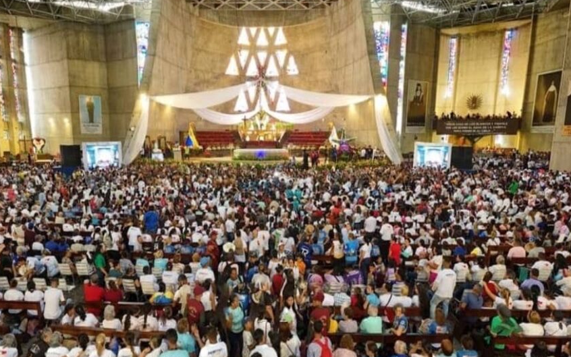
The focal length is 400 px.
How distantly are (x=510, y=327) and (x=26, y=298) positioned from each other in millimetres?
6450

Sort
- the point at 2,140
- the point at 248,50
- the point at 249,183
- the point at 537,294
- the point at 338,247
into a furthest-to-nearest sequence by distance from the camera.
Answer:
the point at 248,50, the point at 2,140, the point at 249,183, the point at 338,247, the point at 537,294

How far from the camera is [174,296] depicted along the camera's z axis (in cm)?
548

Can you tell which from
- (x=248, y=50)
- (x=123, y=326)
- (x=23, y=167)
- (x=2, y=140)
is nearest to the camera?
(x=123, y=326)

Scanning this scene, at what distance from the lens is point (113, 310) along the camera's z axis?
187 inches

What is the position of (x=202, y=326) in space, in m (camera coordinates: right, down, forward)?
(-1.05, 1.89, 5.02)

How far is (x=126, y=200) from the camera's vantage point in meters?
11.4

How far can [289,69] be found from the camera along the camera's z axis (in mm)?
32200

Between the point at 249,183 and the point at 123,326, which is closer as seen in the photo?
the point at 123,326

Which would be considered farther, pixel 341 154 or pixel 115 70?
pixel 115 70

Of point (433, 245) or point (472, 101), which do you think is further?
point (472, 101)

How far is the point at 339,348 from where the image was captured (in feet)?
13.7

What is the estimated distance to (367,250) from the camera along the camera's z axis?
24.3 ft

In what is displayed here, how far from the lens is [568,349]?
173 inches

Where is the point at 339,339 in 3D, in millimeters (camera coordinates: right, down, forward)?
(635, 1931, 4826)

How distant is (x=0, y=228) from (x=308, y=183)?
8808mm

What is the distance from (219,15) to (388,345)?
29.7 m

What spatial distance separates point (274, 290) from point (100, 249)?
347 centimetres

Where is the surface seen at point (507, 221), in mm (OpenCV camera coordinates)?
(5350, 1052, 10100)

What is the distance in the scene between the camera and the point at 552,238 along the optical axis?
9.44 meters

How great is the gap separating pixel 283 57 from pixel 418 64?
1013 centimetres

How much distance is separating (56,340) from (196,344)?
1.53 metres

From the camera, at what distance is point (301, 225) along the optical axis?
377 inches
